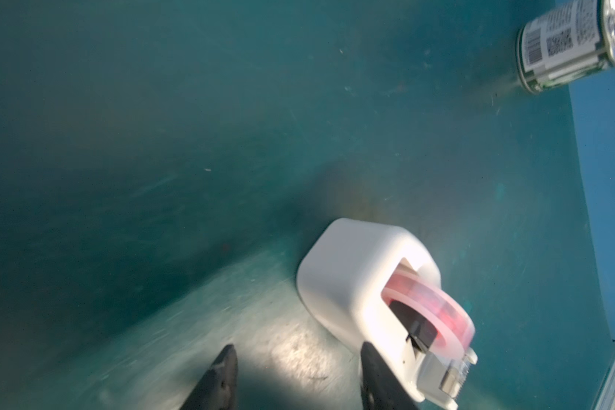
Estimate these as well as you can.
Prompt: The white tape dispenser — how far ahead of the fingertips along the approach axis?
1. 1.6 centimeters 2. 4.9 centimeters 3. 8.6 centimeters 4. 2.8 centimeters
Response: 1.

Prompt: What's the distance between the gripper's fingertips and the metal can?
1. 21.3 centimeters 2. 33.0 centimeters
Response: 2.

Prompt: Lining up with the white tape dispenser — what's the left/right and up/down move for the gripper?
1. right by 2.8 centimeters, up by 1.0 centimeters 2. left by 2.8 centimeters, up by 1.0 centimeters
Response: 1.

